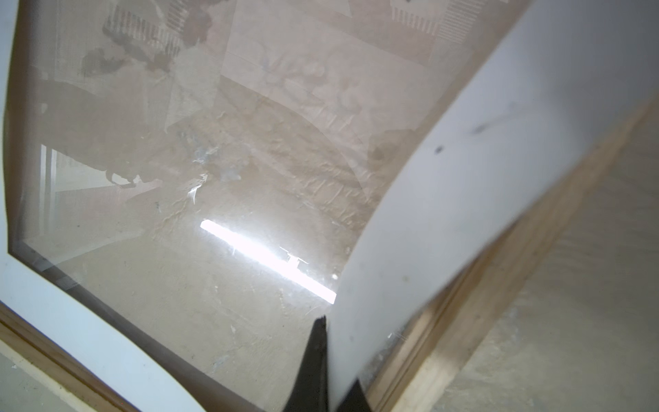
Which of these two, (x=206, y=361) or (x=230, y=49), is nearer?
(x=230, y=49)

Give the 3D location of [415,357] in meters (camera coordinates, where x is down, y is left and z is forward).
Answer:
(0.077, -0.048, 0.123)

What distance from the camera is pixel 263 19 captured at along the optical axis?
10.9 cm

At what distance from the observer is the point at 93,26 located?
132 mm

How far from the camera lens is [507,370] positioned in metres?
0.11

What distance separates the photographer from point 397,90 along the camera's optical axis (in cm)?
10.1

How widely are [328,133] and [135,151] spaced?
0.12 metres

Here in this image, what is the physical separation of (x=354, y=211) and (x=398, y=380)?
0.302 feet

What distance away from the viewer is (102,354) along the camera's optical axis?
17.7 centimetres

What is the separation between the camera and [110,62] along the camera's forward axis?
13.4cm

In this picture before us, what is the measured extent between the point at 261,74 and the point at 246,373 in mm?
171

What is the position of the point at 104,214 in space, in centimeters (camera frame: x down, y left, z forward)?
(0.7, 15.0, 15.7)

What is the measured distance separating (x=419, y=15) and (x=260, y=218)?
0.12 m

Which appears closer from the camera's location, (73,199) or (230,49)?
(230,49)

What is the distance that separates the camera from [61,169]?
0.16m

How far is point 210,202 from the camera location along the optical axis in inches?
5.32

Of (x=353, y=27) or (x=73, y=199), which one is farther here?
(x=73, y=199)

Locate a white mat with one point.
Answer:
(463, 178)
